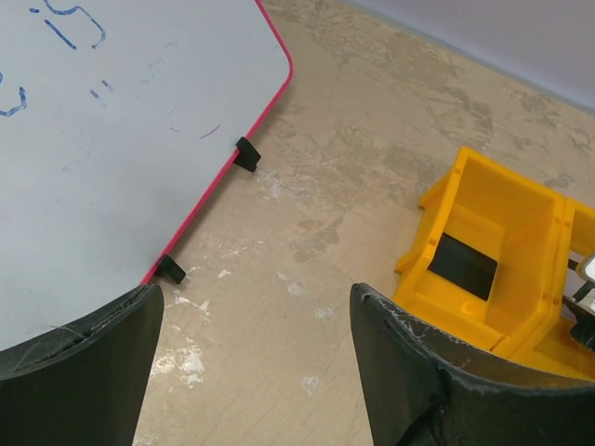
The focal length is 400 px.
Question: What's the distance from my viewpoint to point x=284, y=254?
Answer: Roughly 0.418 m.

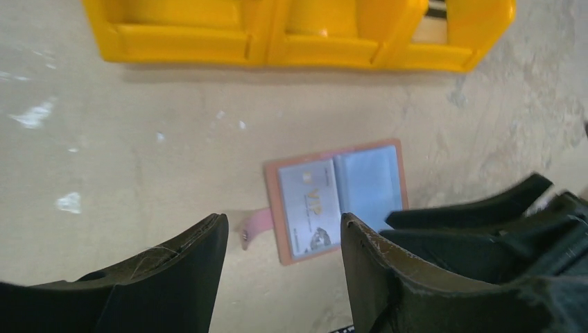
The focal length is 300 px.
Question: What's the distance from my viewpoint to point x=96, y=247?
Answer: Roughly 0.240 m.

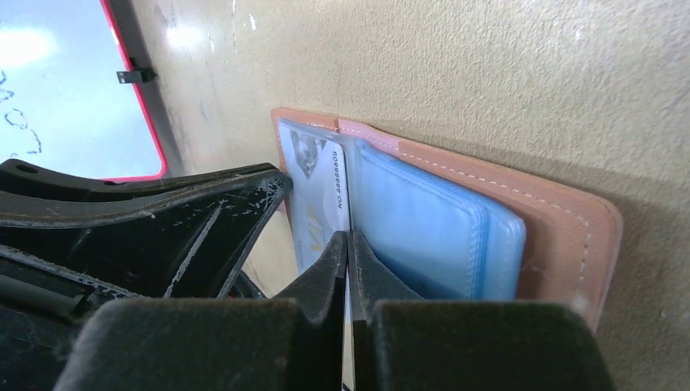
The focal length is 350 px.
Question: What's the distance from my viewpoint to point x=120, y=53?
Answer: Roughly 0.393 m.

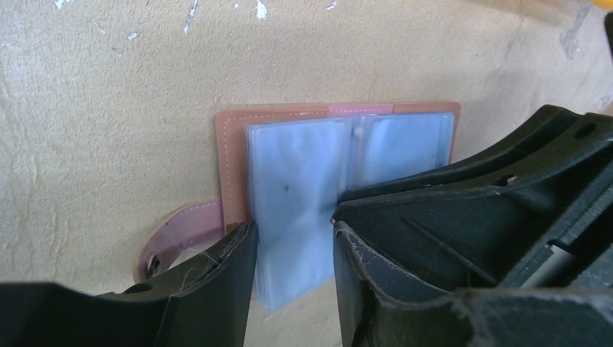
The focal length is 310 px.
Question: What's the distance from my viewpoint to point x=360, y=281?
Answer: Roughly 0.077 m.

